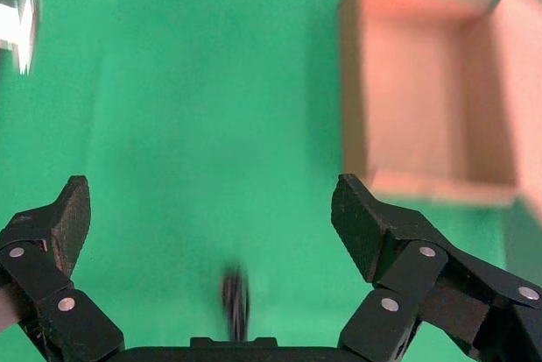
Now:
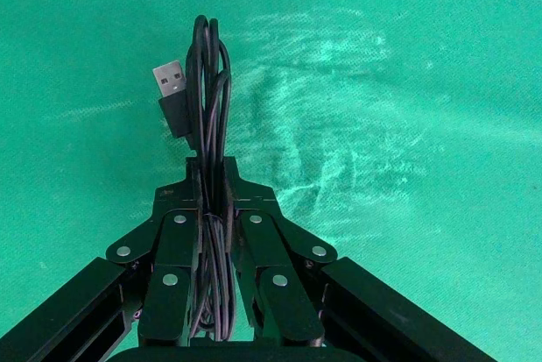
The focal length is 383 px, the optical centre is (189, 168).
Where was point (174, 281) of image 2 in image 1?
on the gripper
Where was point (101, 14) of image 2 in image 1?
[131, 275]
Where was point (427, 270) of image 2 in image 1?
out of view
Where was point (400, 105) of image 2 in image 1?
[279, 307]
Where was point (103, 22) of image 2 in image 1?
[132, 279]
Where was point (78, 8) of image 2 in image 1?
[120, 273]
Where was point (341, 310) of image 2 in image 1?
on the gripper
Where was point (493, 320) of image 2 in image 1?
out of view
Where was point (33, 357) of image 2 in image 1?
on the gripper
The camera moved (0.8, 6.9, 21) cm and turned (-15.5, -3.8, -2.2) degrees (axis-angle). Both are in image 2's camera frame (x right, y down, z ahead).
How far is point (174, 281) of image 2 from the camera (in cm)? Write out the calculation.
Match in image 1: it moves with the camera, so can't triangulate
Depth ~ 8.6 cm
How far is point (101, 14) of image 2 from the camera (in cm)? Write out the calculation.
Match in image 1: (131, 275)
Lens distortion: small
Corrected for the turn = (131, 275) rotated by (15.5, 3.8, 2.2) degrees = (157, 167)
Disparity in y = 167 - 14 = 153 px
Pixels from centre = 167 - 168 = -1 px
Depth = (focal length * move down - pixels from centre * move ahead) / disparity = (383 * 6.9 - (-1) * 21) / 153 = (2642.7 - (-21)) / 153 = 2663.7 / 153 = 17.4 cm
